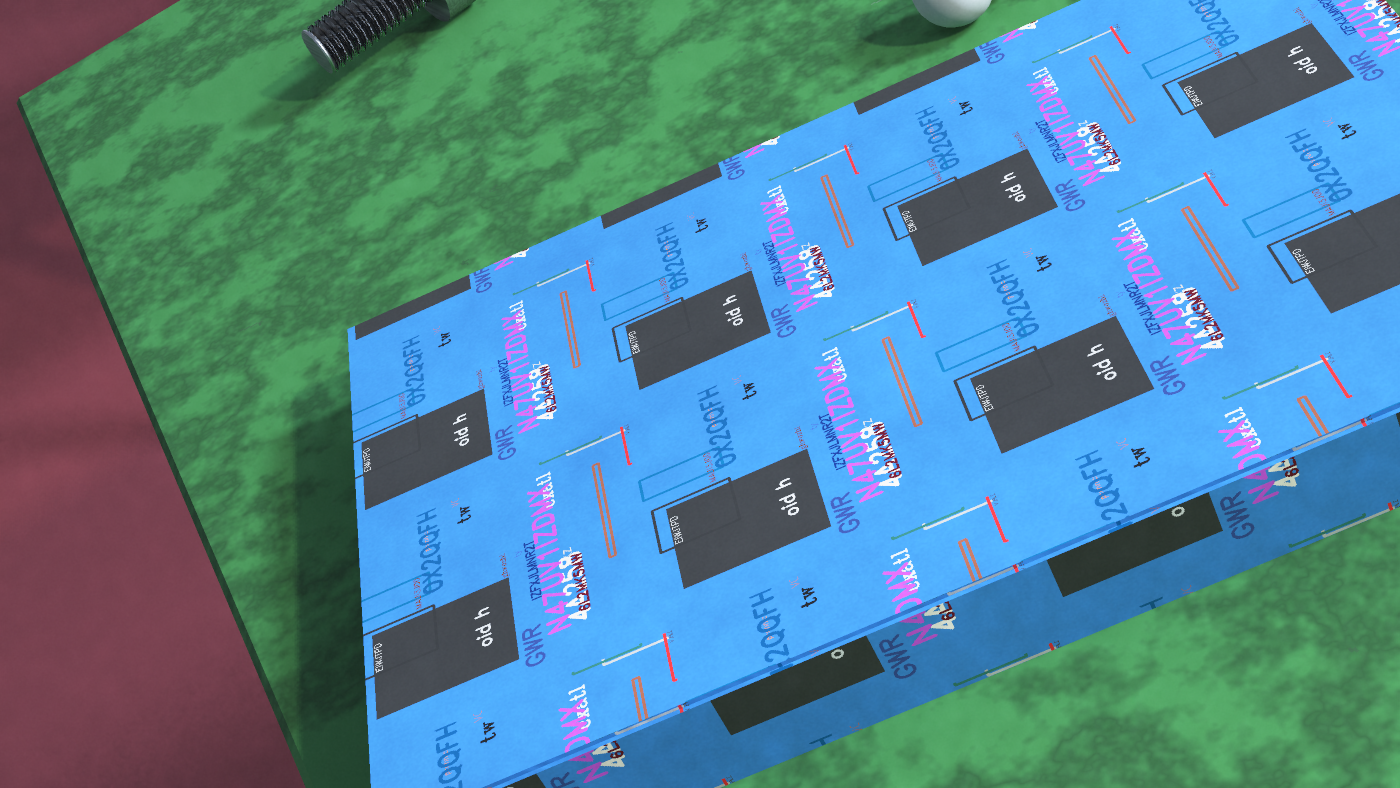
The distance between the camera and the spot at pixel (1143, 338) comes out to 43.5 centimeters.
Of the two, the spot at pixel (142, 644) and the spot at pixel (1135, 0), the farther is the spot at pixel (142, 644).
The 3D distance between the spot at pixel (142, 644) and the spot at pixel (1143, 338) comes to 129.6 centimeters.
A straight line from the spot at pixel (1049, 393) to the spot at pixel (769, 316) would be 7.5 centimeters long.
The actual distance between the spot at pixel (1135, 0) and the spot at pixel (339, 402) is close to 21.3 centimeters.
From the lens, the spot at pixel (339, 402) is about 57.0 centimeters away.
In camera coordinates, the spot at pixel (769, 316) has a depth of 48.7 centimeters.
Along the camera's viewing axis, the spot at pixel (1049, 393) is 43.4 centimeters out.
